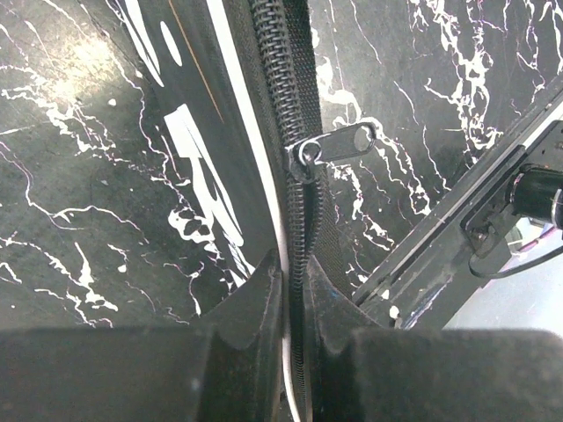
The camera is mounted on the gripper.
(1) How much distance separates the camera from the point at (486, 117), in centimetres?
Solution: The distance from the camera to the point at (486, 117) is 42.1 cm.
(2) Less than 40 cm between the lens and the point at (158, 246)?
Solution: Yep.
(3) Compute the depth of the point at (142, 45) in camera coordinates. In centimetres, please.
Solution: Looking through the camera, the point at (142, 45) is about 26.9 cm away.
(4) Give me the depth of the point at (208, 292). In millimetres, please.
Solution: The point at (208, 292) is at a depth of 340 mm.
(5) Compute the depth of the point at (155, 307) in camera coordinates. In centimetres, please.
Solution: The distance from the camera to the point at (155, 307) is 32.3 cm.
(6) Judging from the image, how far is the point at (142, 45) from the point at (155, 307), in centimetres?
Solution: As the crow flies, the point at (142, 45) to the point at (155, 307) is 20.4 cm.
